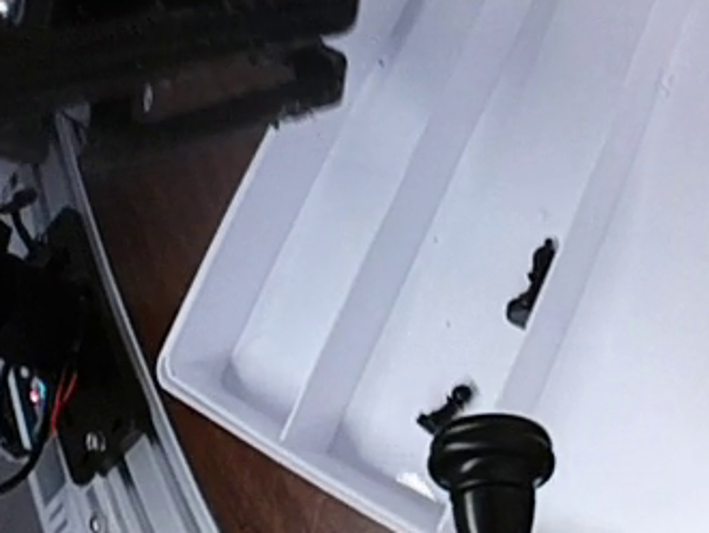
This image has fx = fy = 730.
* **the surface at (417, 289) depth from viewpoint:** 31.6 cm
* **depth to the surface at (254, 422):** 31.4 cm
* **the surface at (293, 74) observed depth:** 21.9 cm
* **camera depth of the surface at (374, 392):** 31.1 cm
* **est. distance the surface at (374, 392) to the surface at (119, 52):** 21.8 cm
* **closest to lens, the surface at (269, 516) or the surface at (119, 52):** the surface at (119, 52)
